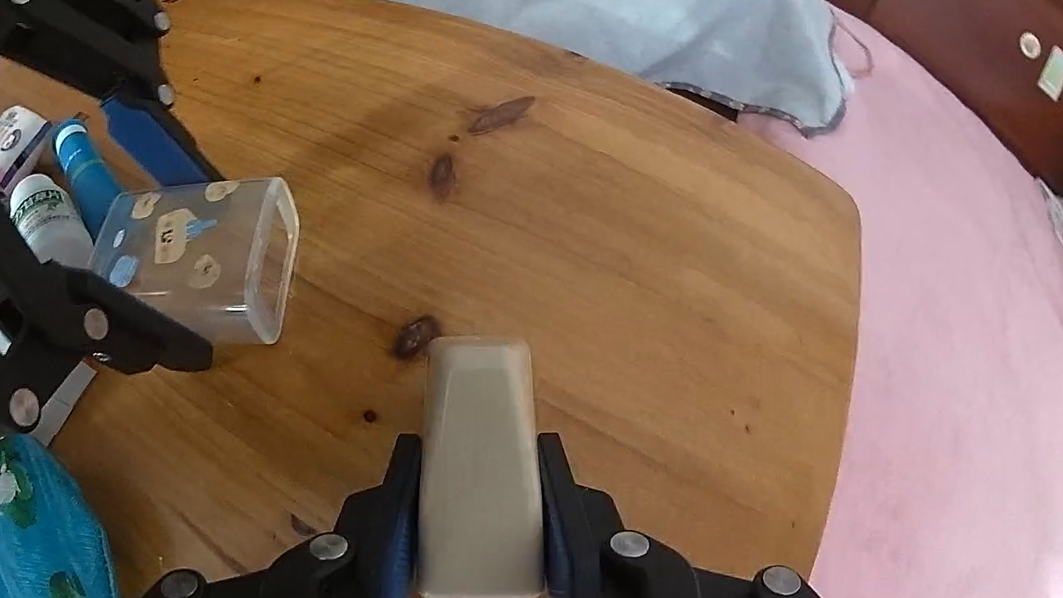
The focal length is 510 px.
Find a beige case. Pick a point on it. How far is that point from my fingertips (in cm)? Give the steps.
Where the fingertips would meet: at (489, 450), depth ≈ 12.9 cm
Beige case: at (480, 485), depth ≈ 9.1 cm
Ahead = object depth − fingertip depth = 9.1 − 12.9 = -3.8 cm
Right of the fingertips ≈ -0.2 cm
Down from the fingertips ≈ -0.4 cm
Total distance = √(ahead² + right² + down²) = √((-3.8)² + (-0.2)² + (-0.4)²) = 3.8 cm
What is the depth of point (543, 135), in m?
0.179
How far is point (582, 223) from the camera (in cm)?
16.0
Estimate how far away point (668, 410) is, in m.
0.131
